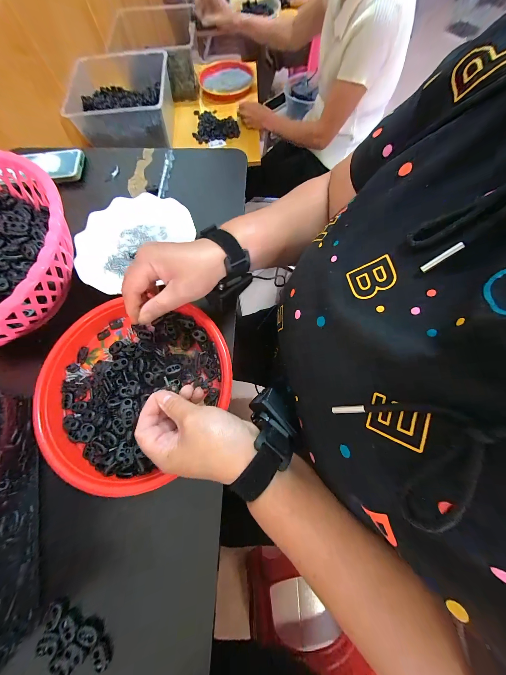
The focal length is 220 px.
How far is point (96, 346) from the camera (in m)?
0.278
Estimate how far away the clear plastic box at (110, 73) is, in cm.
74.7
